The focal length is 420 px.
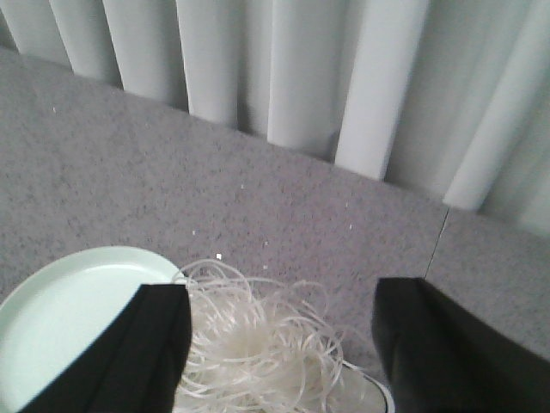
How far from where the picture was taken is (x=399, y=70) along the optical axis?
1.509 feet

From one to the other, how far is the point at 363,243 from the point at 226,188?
0.607 feet

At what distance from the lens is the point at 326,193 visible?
0.545m

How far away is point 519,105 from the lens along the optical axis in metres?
0.427

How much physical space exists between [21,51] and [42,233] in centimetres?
49.2

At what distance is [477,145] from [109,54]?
1.927 feet

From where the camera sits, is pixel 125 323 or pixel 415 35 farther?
pixel 415 35

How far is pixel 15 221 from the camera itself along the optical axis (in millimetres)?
493

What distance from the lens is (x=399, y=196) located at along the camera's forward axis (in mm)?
544

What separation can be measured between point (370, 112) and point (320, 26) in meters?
0.117

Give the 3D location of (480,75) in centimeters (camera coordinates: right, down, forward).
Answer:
(21.9, -12.7, 44.9)

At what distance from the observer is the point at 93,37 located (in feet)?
2.261

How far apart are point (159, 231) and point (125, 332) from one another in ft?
1.366

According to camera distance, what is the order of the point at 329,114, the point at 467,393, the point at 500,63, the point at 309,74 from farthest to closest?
the point at 329,114 > the point at 309,74 > the point at 500,63 > the point at 467,393

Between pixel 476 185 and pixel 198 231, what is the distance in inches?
13.19

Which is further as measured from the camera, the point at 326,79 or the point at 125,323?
the point at 326,79

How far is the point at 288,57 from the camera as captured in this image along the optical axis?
0.526m

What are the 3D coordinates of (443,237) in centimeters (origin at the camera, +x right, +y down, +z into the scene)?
(20.2, 4.8, 50.1)

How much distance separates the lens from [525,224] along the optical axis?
0.531 metres

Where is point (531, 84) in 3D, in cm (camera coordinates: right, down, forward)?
(24.9, -10.7, 41.0)

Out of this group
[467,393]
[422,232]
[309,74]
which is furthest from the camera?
[309,74]

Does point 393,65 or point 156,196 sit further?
point 156,196

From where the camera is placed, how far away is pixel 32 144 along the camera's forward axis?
589 millimetres
